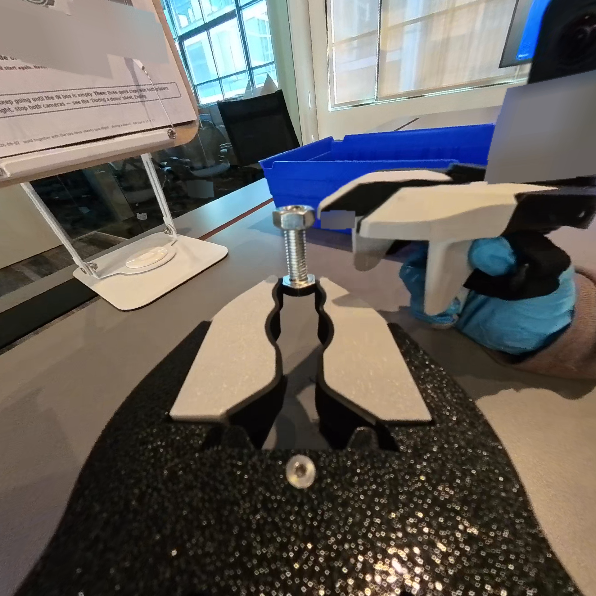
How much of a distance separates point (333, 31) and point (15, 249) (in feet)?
15.41

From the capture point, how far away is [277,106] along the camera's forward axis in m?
1.55

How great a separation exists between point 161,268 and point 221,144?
364.1 cm

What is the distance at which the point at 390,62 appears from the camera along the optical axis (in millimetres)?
3246

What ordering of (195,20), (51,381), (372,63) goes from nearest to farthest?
(51,381), (372,63), (195,20)

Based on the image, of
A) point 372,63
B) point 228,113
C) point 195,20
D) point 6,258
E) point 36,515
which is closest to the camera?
point 36,515

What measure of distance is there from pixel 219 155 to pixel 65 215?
2084mm

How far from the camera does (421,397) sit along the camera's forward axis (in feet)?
0.22

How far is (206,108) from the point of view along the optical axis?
3.79 meters

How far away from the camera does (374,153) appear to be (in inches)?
18.43

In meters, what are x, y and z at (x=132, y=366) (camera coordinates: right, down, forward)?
(-0.152, 0.063, 0.229)

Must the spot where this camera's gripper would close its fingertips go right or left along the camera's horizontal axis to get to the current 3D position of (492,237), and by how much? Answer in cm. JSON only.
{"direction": "right", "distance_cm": 7.5}

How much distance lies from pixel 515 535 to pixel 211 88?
6.38 meters

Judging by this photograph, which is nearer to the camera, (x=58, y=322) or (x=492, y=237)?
(x=492, y=237)

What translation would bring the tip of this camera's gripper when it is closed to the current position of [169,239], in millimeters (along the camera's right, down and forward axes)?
(-231, -95, 304)

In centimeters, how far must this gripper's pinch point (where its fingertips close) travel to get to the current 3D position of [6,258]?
397.2

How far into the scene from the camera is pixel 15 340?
0.29 metres

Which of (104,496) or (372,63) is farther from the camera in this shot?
(372,63)

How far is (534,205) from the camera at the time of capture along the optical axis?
9.2 centimetres

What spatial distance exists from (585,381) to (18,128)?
1.701 feet

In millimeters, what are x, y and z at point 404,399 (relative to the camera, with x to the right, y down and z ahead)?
(29, 28, 68)

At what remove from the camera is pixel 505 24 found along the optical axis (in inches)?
102.06

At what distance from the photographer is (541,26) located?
0.13 metres

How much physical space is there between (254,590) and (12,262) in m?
4.05

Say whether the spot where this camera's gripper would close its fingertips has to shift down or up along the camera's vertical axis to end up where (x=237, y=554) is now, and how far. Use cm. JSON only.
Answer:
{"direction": "down", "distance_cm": 5.0}

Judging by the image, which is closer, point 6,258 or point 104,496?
point 104,496

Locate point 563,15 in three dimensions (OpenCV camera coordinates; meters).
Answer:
(0.125, -0.133, 0.118)
